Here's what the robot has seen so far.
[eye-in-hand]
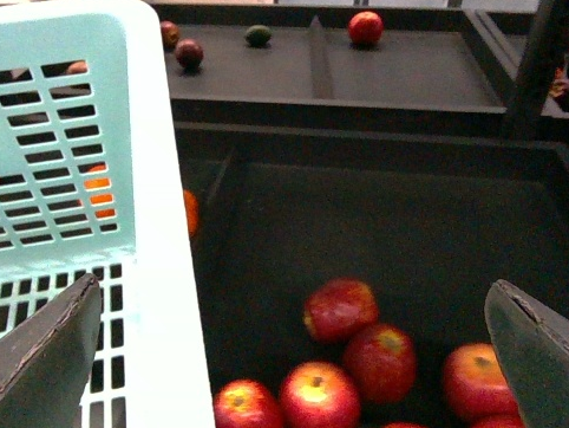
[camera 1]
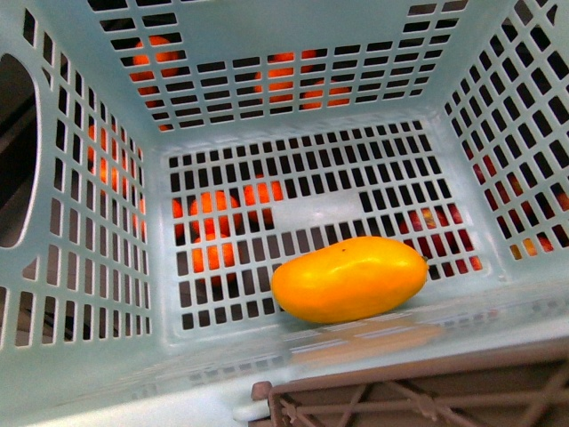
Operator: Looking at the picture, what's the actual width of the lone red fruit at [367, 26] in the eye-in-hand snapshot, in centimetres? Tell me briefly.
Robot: Probably around 9.1 centimeters.
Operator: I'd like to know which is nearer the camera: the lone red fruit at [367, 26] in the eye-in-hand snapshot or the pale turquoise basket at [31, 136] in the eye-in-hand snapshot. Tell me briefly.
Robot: The pale turquoise basket is closer.
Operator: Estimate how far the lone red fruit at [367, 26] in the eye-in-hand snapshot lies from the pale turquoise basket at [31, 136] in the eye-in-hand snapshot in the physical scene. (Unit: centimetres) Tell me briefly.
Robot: ~108.0 centimeters
